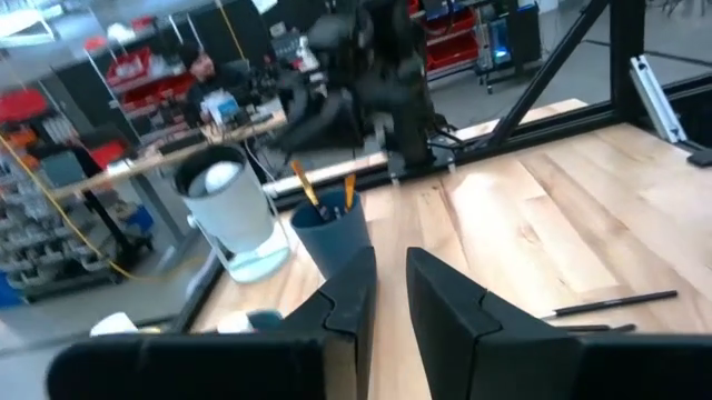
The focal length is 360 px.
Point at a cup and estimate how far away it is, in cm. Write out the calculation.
Location: (335, 239)
Edge pixels: (306, 247), (363, 210)
Apparent span = √((363 − 306)² + (247 − 210)²) = 68 px
True span ≈ 7.6 cm
Distance = focal length × true span ÷ apparent span = 360 × 7.6 ÷ 68 = 40.2 cm
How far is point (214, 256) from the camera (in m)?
0.584
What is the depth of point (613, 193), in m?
0.469
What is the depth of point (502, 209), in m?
0.516
